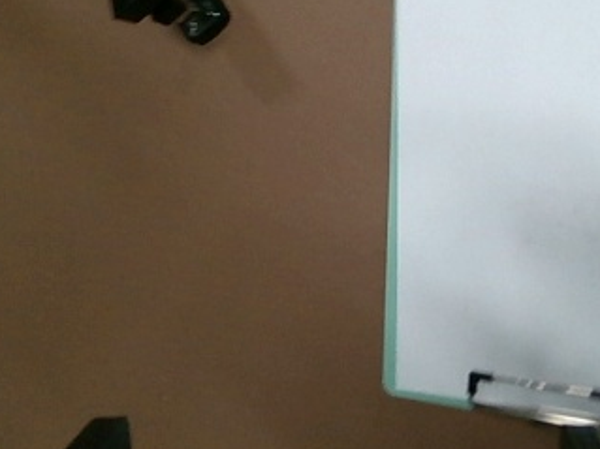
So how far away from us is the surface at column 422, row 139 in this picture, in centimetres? Approx. 48.5 centimetres
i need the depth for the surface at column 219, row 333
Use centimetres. Approx. 59.1 centimetres
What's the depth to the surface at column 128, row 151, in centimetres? Approx. 62.2 centimetres
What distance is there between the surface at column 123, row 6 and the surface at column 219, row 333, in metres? Approx. 0.256 metres
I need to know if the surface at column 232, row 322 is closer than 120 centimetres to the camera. Yes
